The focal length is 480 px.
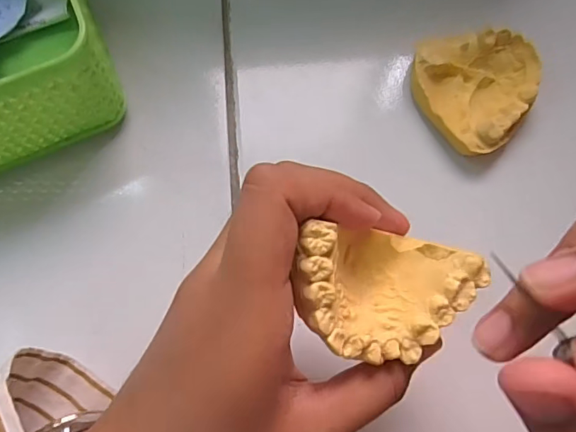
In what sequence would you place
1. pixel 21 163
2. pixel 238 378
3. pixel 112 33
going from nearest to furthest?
pixel 238 378 < pixel 21 163 < pixel 112 33

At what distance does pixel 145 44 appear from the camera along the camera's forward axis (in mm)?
313

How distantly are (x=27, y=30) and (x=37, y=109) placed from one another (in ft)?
0.22

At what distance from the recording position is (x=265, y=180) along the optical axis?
0.442ft

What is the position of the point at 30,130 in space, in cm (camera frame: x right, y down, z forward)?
(-11.9, -3.9, 22.1)

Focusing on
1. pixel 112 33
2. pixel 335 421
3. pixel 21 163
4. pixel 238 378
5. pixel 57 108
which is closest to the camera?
pixel 238 378

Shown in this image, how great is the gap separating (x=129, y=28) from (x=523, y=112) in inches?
9.31

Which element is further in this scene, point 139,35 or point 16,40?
point 139,35

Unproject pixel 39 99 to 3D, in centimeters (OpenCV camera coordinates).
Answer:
(-10.6, -5.0, 20.5)

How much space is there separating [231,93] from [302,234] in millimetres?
144

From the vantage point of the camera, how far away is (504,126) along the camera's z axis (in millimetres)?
239

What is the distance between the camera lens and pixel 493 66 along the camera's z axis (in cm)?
25.3

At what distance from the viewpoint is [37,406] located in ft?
0.69

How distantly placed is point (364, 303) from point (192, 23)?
0.786 feet

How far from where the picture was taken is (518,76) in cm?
25.1

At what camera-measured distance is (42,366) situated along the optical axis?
20.6 centimetres

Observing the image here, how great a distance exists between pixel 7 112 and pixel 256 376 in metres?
0.16

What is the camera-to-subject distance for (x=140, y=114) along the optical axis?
323 mm

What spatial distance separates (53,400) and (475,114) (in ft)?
0.80

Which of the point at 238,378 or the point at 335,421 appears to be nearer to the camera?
the point at 238,378

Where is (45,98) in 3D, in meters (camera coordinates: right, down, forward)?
(-0.104, -0.051, 0.206)

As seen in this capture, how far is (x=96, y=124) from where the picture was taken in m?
0.24
